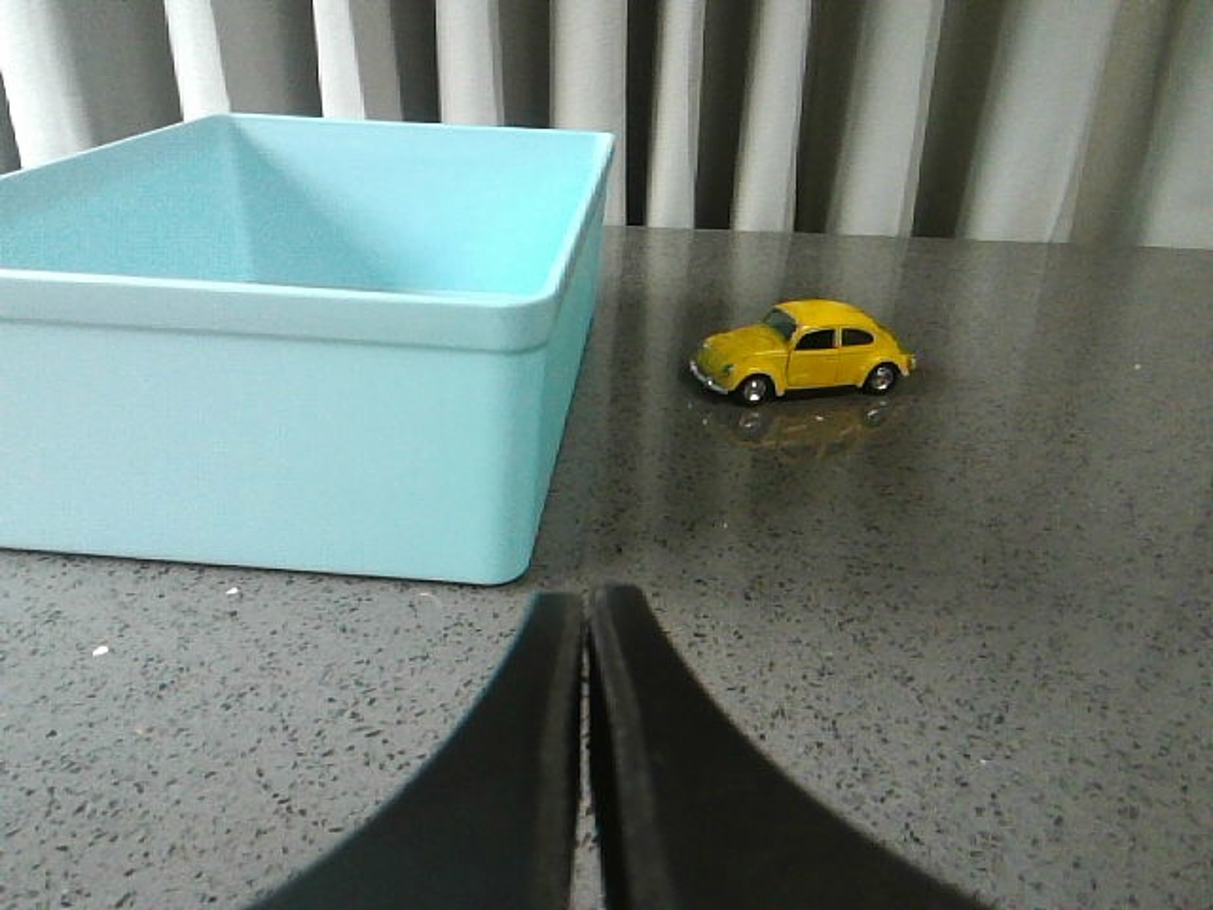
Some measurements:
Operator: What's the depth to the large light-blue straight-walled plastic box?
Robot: 26.4 centimetres, roughly.
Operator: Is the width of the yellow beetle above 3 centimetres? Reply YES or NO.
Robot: YES
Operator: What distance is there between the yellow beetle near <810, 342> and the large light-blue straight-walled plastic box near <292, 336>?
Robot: Estimated: 26.3 centimetres.
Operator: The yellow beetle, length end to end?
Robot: Estimated 10.2 centimetres.
